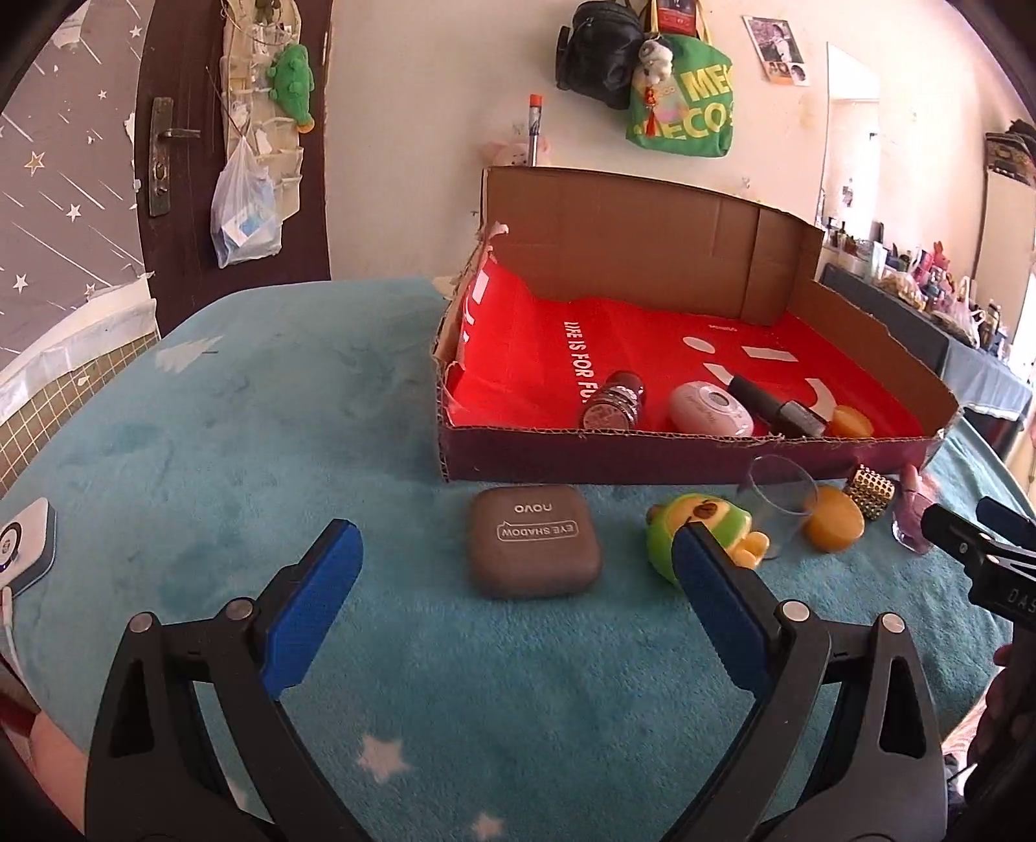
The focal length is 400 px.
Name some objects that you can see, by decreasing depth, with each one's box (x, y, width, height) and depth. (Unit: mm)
1. green tote bag: [626, 6, 108, 151]; 779 mm
2. cardboard box: [433, 167, 527, 317]; 355 mm
3. orange round object: [826, 405, 48, 34]; 210 mm
4. pink round container: [669, 381, 85, 56]; 200 mm
5. clear glass cup: [734, 455, 83, 104]; 156 mm
6. orange round object: [804, 485, 61, 67]; 143 mm
7. brown eye shadow case: [468, 485, 134, 113]; 137 mm
8. green avocado toy: [647, 494, 123, 93]; 126 mm

